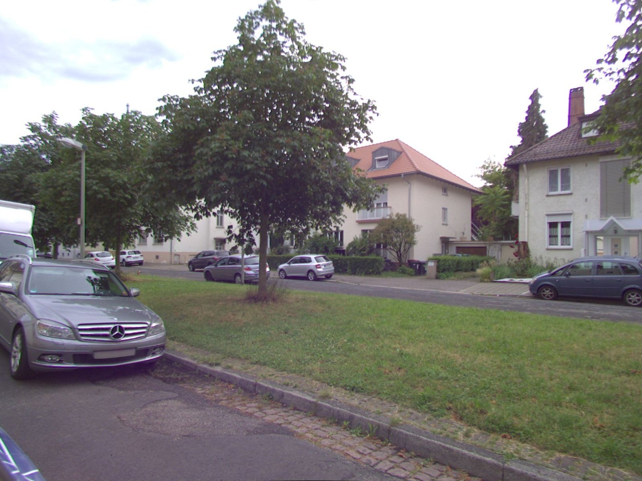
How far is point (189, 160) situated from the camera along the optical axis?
31.3 feet

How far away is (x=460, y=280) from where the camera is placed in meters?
23.8

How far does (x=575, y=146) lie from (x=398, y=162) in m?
12.0

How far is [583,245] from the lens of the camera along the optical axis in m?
21.7

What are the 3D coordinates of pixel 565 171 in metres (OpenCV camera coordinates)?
(13.63, -3.73, 22.53)

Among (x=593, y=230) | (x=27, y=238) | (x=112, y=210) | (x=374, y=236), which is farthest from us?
(x=374, y=236)

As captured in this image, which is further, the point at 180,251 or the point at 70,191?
the point at 180,251

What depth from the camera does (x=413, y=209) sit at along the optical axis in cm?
2842

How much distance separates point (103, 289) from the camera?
7.05 meters

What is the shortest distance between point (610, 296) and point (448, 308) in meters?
7.00

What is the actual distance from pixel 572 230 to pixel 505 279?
15.0ft

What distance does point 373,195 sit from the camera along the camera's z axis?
10.8 metres

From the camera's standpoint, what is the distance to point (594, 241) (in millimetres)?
21397

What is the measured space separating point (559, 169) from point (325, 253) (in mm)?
16432

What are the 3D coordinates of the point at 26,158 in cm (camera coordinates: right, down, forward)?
(-1631, -439, 2190)

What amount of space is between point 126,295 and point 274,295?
4.83 m

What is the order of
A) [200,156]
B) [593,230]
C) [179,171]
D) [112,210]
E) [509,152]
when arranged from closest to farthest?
[179,171] → [200,156] → [112,210] → [593,230] → [509,152]

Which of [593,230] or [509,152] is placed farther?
[509,152]

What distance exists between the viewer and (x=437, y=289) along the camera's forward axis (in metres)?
20.2

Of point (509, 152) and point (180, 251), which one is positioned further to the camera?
point (180, 251)

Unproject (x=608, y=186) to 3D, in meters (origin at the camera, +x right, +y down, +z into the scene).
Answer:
(14.93, -2.72, 21.02)

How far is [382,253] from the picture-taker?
2957 centimetres

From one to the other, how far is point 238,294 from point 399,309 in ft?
19.1
